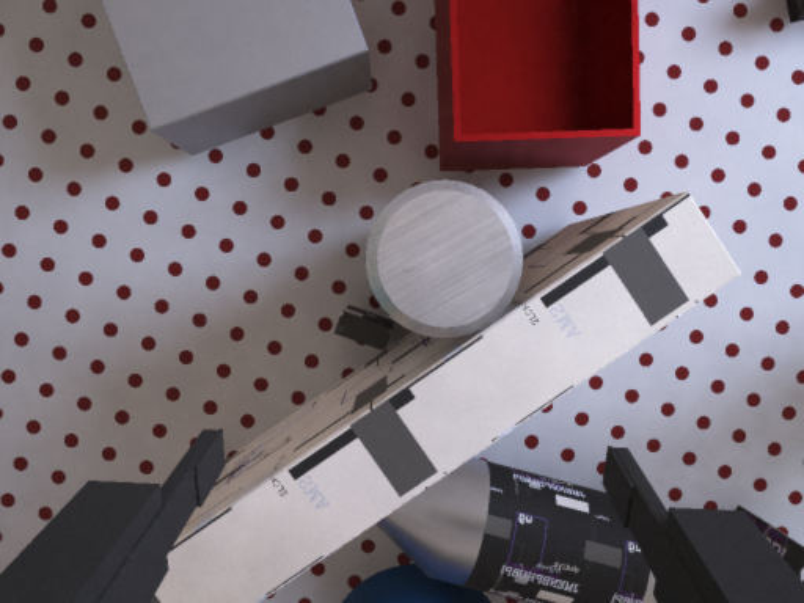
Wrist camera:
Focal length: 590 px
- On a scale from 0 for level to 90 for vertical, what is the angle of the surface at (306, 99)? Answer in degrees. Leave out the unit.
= 90
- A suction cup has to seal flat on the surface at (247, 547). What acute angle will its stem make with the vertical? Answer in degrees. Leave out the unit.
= 0
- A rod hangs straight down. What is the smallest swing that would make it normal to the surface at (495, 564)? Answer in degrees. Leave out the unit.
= 11
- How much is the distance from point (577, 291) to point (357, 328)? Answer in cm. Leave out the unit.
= 11.5
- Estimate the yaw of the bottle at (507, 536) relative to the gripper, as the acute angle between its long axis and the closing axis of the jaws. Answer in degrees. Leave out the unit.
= 13
